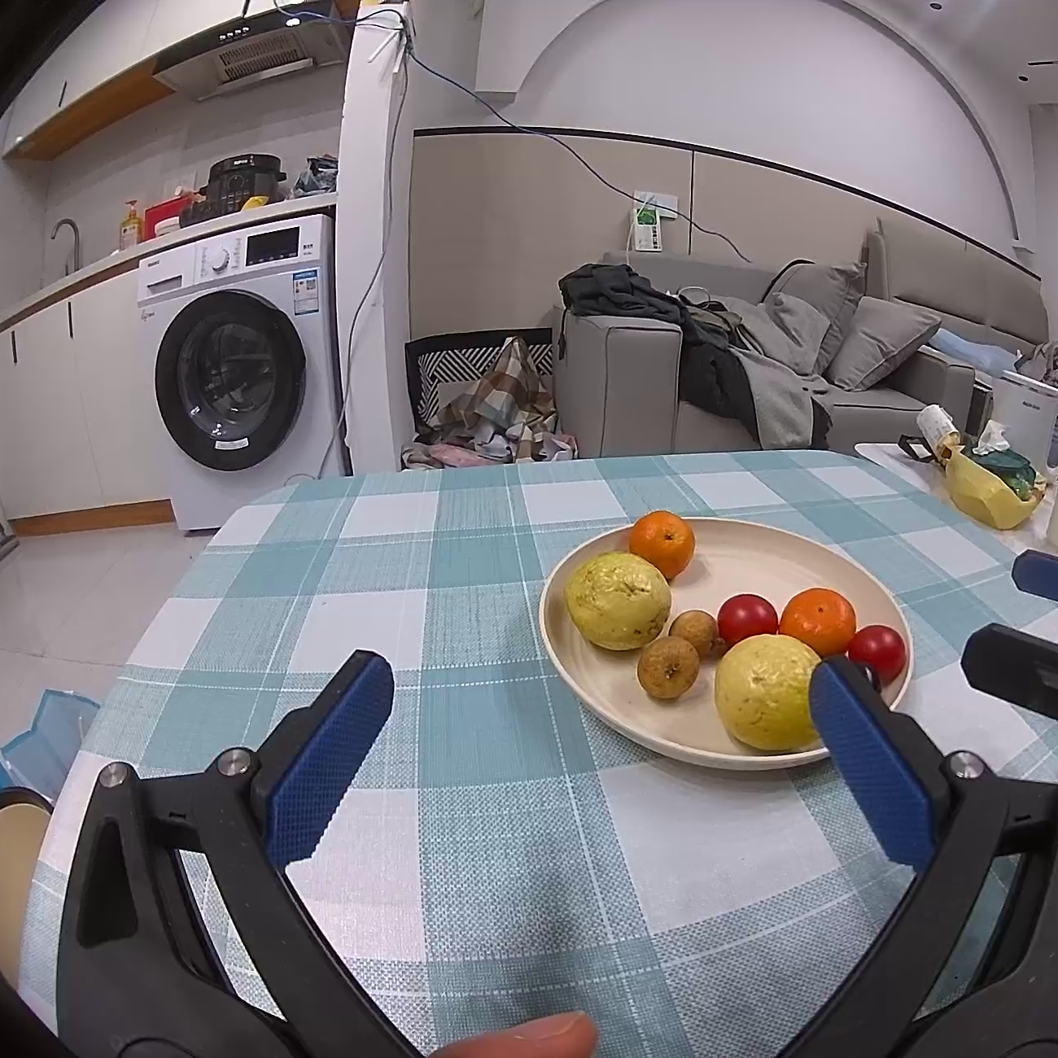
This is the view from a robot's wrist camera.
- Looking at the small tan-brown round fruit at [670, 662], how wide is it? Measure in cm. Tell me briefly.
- Best guess: 2.8 cm.
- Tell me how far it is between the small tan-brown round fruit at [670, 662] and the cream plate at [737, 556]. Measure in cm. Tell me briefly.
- Looks like 13.7 cm.
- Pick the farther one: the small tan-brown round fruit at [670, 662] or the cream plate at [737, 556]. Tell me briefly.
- The cream plate, by depth.
